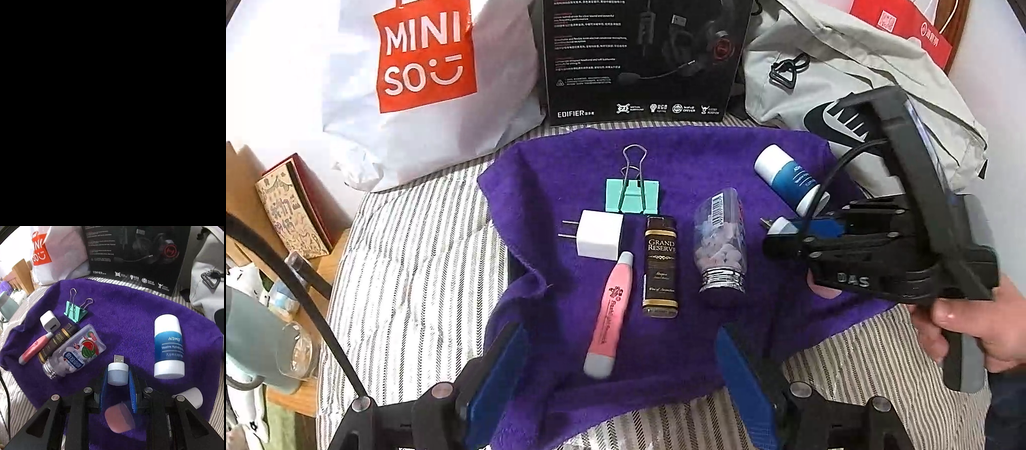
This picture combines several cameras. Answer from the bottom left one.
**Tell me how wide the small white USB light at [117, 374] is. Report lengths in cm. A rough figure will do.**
2

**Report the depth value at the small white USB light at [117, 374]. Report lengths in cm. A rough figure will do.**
10

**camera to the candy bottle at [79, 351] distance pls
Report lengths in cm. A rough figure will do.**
11

